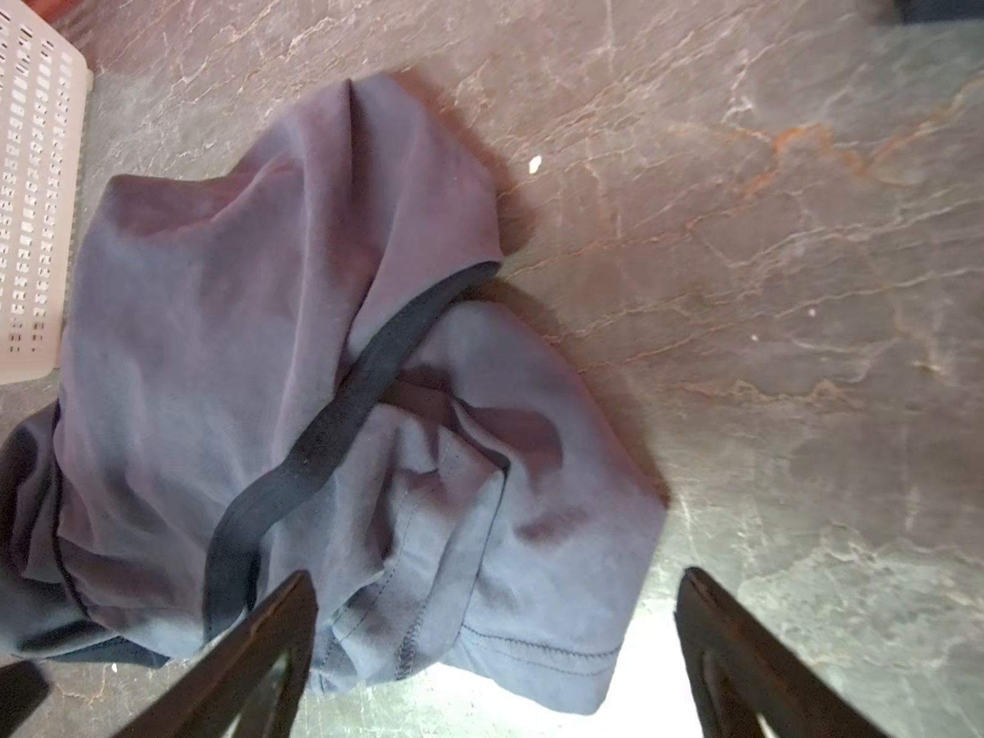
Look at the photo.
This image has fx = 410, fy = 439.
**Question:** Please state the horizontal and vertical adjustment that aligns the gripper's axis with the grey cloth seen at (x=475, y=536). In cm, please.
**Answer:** 0.7 cm left, 3.8 cm down

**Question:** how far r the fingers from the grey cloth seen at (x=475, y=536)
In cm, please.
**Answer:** 6.5 cm

